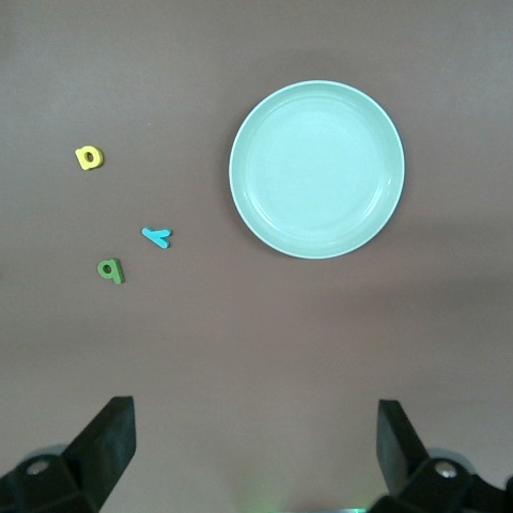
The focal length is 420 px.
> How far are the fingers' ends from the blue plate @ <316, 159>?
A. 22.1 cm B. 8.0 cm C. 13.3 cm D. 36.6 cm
D
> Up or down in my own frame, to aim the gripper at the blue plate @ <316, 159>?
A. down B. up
B
